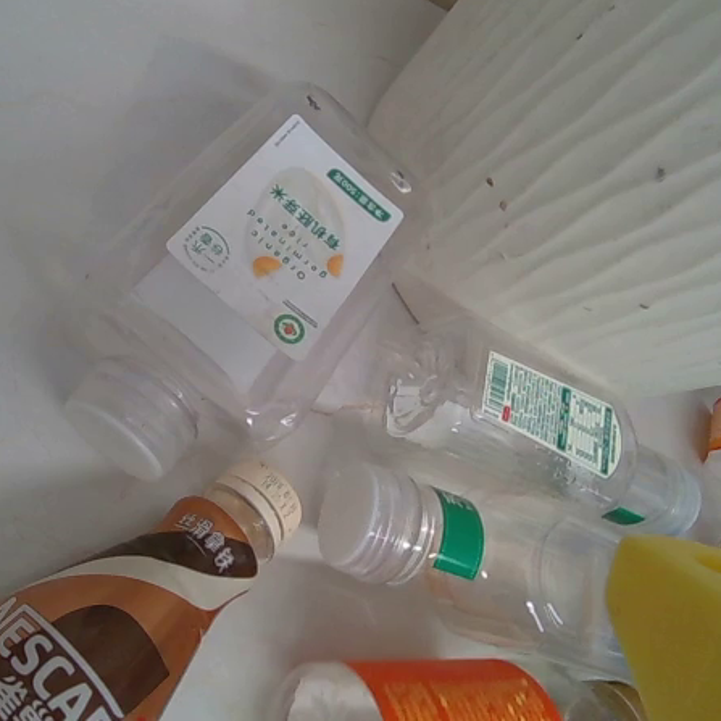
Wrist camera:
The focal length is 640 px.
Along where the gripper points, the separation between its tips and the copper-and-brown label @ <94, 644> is 3.9 centimeters.
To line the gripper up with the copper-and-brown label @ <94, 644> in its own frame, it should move 4.9 centimeters to the left and 6.7 centimeters down.
